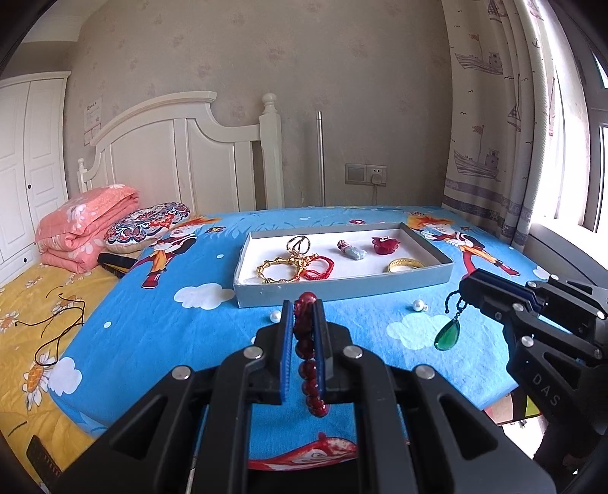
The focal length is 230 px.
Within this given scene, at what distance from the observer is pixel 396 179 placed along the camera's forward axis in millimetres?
899

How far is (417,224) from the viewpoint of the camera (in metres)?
0.513

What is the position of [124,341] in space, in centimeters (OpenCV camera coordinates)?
(-20.9, 10.7, 20.0)

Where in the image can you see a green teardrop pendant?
(447, 334)

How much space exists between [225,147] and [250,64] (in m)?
0.410

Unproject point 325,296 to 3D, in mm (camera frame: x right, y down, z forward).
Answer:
(26, 54, 270)

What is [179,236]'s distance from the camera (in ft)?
1.548

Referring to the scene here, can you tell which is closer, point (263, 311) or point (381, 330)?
point (381, 330)

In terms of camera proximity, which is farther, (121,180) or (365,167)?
(121,180)

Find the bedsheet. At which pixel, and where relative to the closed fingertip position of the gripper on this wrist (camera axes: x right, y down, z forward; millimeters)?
(152,323), offset (-184, 55, 103)

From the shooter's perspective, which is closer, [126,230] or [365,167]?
[126,230]

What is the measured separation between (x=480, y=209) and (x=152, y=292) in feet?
2.740

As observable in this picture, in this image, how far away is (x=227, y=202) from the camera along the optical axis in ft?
3.265

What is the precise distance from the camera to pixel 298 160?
3.042ft

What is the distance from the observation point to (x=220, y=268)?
0.354 meters

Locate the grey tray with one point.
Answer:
(342,289)

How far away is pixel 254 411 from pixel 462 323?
0.764 ft

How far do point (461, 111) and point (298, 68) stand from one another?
65.5cm

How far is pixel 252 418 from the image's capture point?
142mm

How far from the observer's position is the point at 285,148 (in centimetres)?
91.2
